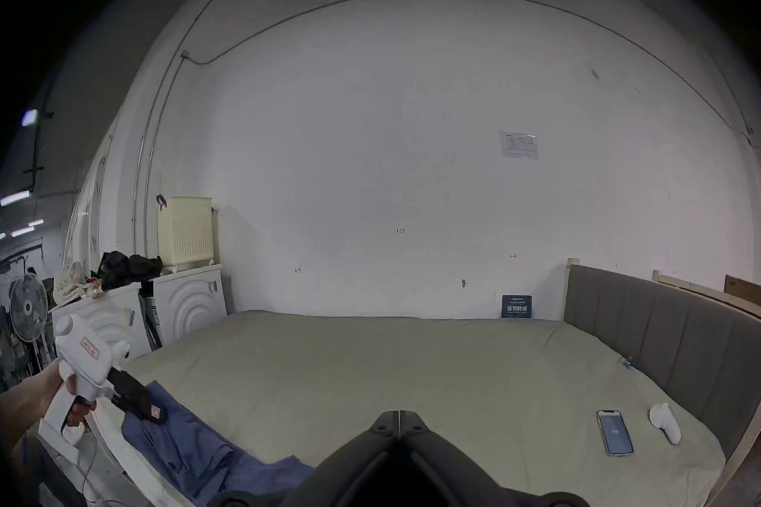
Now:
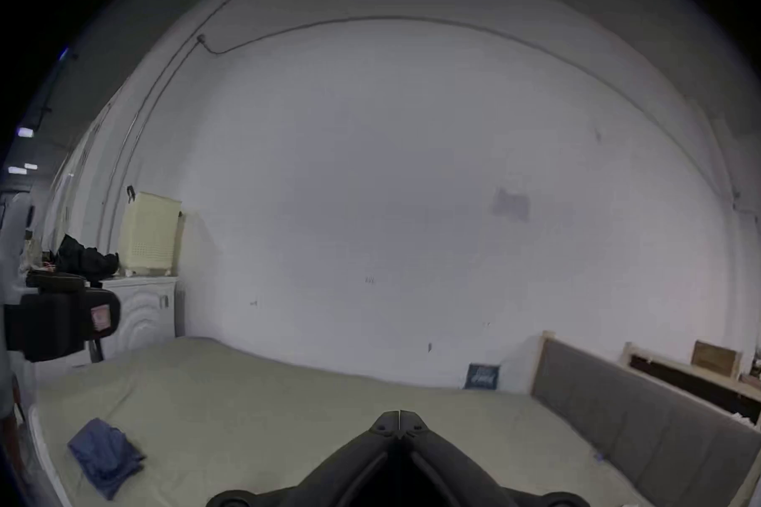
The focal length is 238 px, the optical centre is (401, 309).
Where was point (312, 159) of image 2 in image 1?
[327, 134]
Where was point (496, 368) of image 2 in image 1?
[528, 298]
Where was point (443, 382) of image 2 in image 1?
[480, 314]
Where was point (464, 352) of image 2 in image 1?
[495, 284]
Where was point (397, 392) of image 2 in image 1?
[438, 325]
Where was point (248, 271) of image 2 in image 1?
[287, 243]
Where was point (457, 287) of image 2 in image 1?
[480, 224]
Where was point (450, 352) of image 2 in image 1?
[482, 286]
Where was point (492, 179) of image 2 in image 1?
[496, 123]
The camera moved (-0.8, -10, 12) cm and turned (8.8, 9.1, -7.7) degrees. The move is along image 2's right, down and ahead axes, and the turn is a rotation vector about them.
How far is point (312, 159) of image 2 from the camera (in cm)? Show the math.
Match in image 1: (327, 134)
Lens distortion: too large to triangulate
Depth by eye ≈ 108.0 cm
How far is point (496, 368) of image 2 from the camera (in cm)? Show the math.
Match in image 1: (528, 298)
Lens distortion: too large to triangulate
Depth by eye ≈ 116.5 cm
